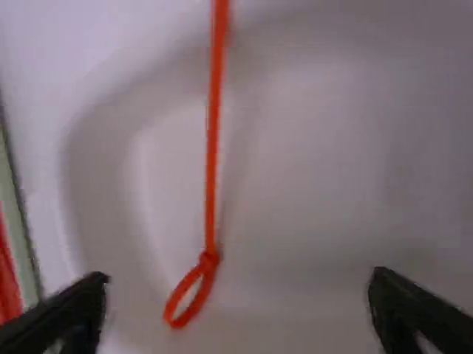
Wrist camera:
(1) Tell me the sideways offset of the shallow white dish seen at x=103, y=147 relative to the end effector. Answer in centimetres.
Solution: Left 7 cm.
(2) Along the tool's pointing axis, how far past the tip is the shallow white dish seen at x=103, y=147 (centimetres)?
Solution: 8 cm.
